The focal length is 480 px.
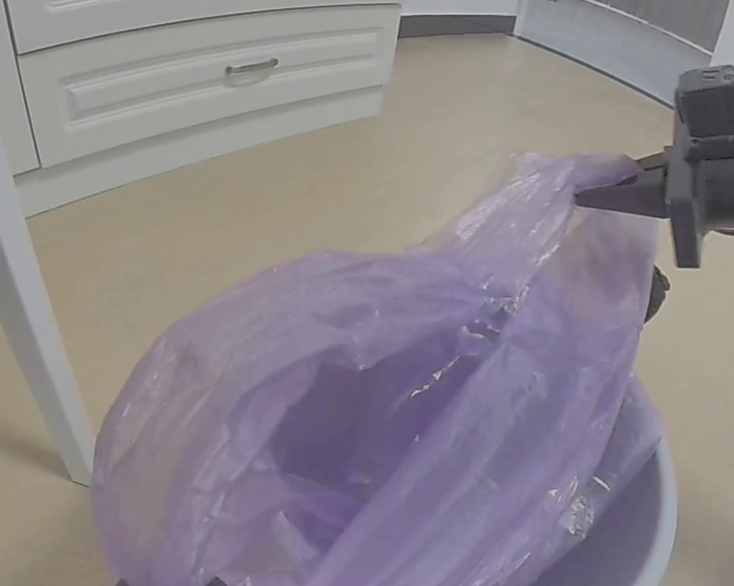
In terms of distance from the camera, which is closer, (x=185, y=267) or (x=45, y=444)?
(x=45, y=444)

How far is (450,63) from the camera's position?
1680 millimetres

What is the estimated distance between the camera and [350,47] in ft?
3.105

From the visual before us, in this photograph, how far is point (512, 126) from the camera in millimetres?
1288

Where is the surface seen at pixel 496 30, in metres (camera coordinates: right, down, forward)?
(0.705, -1.254, 2.318)

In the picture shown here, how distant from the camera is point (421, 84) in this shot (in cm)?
141.0

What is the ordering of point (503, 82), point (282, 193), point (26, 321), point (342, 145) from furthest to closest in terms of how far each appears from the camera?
point (503, 82)
point (342, 145)
point (282, 193)
point (26, 321)

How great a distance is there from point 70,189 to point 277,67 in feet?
1.430

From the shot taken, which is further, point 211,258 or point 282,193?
point 282,193

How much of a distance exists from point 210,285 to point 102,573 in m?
0.384

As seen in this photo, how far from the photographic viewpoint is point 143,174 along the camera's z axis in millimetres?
762

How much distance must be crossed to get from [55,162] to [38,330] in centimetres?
51.9

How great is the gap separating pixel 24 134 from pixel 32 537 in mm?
555

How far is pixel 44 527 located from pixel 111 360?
0.679 feet

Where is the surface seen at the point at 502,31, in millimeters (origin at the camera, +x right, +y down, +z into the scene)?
(744, -1271, 2358)

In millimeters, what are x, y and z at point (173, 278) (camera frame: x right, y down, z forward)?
(-250, -22, 597)

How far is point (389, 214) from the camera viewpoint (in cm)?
81.9

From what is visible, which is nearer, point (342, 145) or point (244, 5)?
point (244, 5)

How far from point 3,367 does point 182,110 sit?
521 mm

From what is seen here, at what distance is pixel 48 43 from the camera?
0.505 meters

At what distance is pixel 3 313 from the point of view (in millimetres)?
217

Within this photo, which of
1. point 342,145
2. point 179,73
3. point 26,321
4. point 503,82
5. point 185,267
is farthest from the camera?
point 503,82

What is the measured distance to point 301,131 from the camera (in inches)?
39.12
